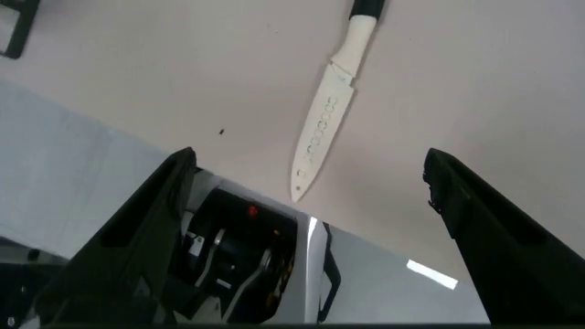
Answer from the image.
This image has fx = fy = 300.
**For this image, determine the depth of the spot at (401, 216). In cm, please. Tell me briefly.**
The estimated depth of the spot at (401, 216) from the camera is 23.7 cm.

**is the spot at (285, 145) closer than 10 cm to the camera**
no

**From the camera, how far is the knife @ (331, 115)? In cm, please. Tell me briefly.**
From the viewpoint of this photo, the knife @ (331, 115) is 23.8 cm away.

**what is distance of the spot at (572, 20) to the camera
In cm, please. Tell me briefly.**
Relative to the camera, the spot at (572, 20) sits at a depth of 21.4 cm.

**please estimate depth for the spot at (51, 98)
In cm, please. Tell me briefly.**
The camera is separated from the spot at (51, 98) by 28.5 cm.

